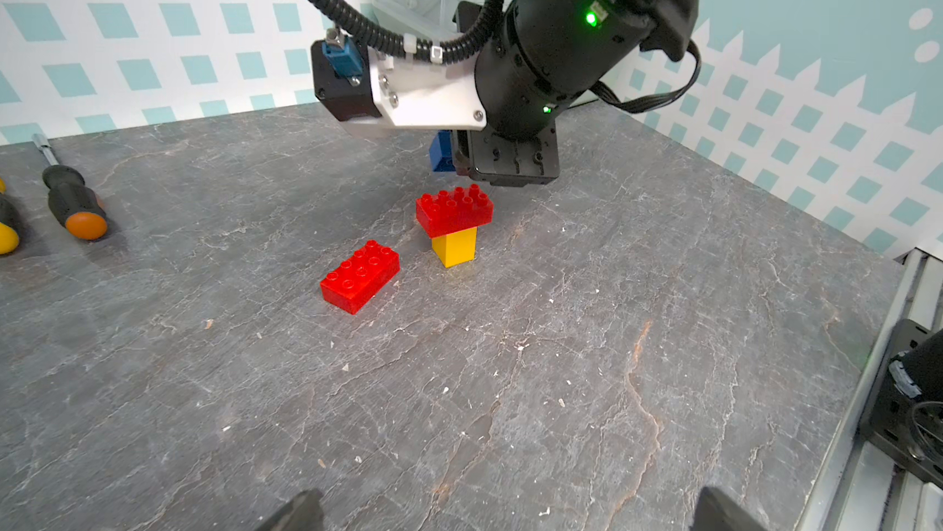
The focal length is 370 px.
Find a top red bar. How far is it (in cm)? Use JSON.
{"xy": [456, 211], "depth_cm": 32.5}
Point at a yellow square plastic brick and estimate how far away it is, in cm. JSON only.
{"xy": [456, 245], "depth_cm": 34.8}
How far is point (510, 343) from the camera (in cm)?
31.1
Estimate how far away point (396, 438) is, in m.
0.246
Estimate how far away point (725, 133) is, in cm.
62.6
